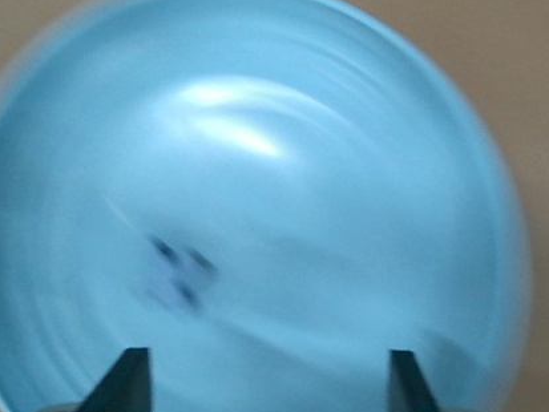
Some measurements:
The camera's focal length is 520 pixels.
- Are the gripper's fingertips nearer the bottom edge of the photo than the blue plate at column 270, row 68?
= yes
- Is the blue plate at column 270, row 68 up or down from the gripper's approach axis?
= up
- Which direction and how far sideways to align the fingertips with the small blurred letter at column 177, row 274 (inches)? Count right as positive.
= -1.5
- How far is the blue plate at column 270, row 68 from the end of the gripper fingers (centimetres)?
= 10.7
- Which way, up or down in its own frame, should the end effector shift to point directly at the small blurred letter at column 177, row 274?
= up
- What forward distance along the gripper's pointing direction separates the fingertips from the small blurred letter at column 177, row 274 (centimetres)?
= 3.5
